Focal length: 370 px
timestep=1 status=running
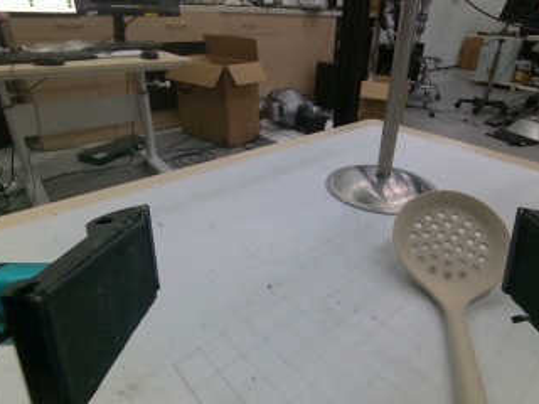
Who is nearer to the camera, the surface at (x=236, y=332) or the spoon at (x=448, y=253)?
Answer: the surface at (x=236, y=332)
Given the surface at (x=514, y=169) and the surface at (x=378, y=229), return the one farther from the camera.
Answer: the surface at (x=514, y=169)
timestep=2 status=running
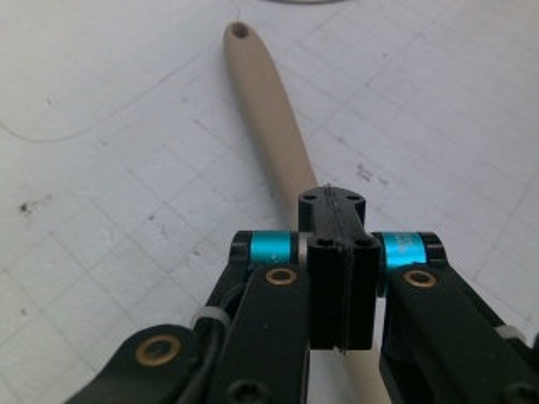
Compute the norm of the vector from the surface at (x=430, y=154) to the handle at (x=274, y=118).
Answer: 7.8 centimetres
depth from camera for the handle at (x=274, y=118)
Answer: 17.2 centimetres
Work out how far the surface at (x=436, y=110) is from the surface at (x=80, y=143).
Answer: 17.7 centimetres
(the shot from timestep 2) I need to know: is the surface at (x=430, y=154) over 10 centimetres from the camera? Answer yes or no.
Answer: yes
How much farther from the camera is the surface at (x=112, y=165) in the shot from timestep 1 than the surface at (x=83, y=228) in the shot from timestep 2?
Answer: 201.1 centimetres
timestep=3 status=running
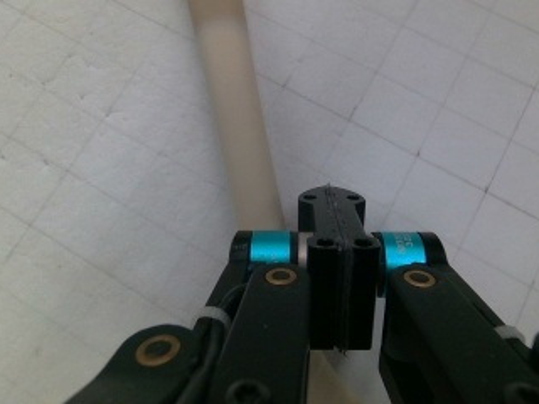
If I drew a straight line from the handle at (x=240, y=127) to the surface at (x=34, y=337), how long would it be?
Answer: 8.9 centimetres
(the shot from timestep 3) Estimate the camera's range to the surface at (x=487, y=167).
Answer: 11.0 centimetres
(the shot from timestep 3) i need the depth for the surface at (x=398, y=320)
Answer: 6.5 centimetres
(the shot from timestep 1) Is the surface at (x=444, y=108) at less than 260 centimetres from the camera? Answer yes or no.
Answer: no
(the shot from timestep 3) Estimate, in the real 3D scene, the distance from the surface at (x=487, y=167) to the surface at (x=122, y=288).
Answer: 11.9 centimetres
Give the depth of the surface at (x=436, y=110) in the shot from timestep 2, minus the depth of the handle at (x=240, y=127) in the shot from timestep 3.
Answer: 6.7 centimetres
